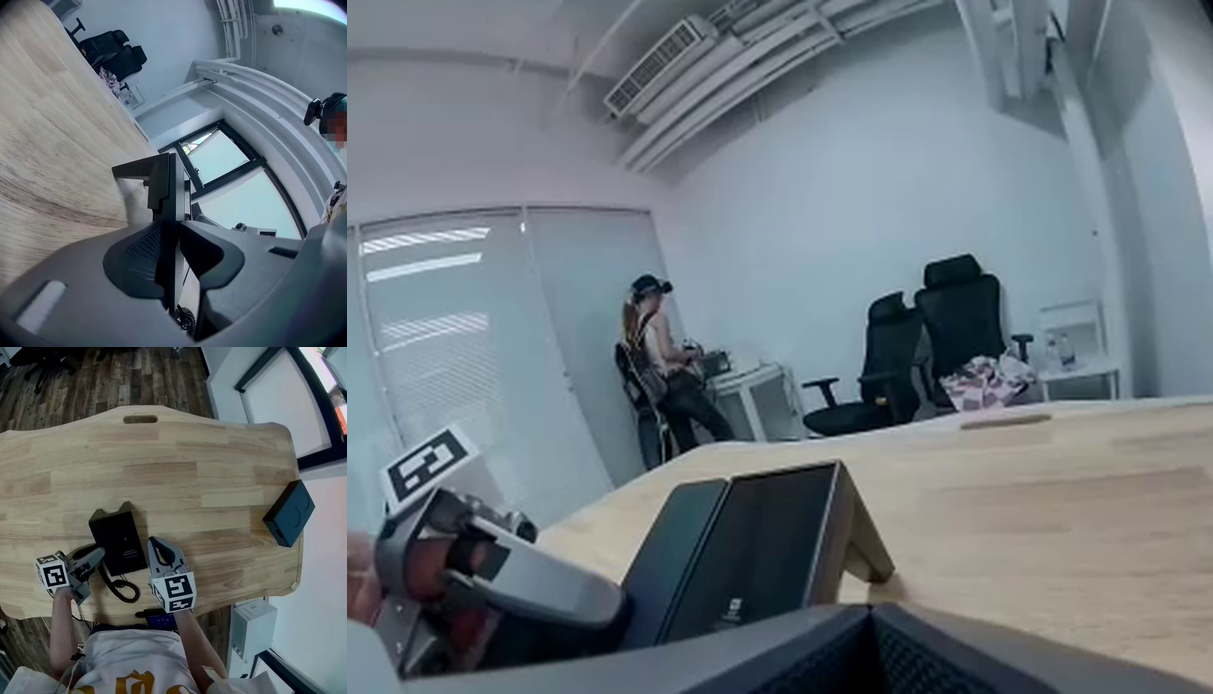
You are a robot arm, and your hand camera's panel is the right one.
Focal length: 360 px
Relative to the camera, the spot at (819, 574) sits at a depth of 12.1 centimetres.
The estimated depth of the spot at (798, 268) from the camera is 275.4 centimetres.
A string stretched from the spot at (666, 607) to the spot at (819, 574) would measure 8.0 centimetres.
The spot at (865, 430) appears at a camera distance of 186.3 centimetres.
In this image, the depth of the spot at (666, 607) is roughly 14.4 centimetres.
In this image, the spot at (1171, 365) is behind the spot at (806, 606) by roughly 95.5 centimetres.
The spot at (806, 606) and the spot at (865, 430) sit about 182.9 centimetres from each other.
The camera is separated from the spot at (605, 251) by 293.5 centimetres.
